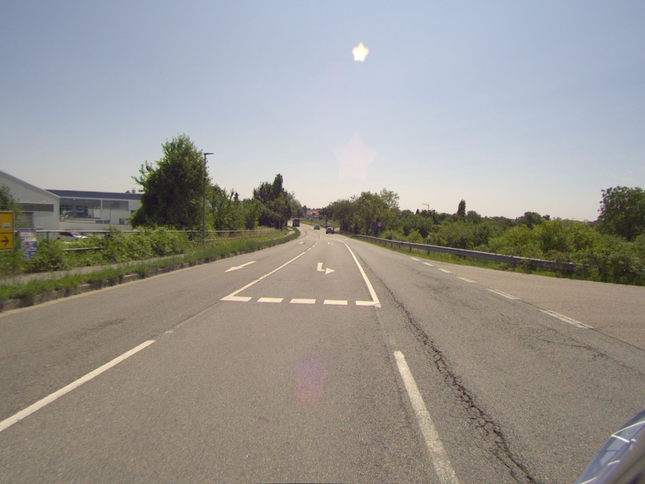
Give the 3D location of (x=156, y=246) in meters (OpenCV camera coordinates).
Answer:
(-7.66, 0.19, 18.06)

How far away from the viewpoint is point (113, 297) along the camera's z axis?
825cm

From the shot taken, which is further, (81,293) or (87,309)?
(81,293)

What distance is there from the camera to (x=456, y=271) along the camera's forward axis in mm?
15872

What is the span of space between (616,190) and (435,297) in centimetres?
7975

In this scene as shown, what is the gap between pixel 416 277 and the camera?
1312 cm

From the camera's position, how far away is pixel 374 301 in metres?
8.45

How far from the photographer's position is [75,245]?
13826mm

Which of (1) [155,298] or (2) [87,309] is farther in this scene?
(1) [155,298]

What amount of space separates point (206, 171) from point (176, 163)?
230 cm

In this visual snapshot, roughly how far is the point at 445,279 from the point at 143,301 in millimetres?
8865

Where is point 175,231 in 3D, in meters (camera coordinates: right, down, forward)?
(-7.89, -0.56, 21.06)

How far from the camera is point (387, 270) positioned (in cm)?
1518

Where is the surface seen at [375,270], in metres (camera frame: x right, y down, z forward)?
(1.95, 1.02, 15.19)

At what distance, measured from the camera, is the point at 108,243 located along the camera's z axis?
14.8 meters

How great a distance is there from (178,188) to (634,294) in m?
22.6

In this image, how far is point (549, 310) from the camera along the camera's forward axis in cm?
815

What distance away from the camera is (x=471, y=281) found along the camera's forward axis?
41.5ft

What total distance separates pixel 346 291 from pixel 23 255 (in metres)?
9.08

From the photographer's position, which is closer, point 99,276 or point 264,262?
point 99,276

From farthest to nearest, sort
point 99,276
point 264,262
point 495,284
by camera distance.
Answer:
1. point 264,262
2. point 495,284
3. point 99,276

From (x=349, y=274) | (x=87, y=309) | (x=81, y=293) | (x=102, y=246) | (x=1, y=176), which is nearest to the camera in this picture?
(x=87, y=309)

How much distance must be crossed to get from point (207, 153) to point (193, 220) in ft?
14.0
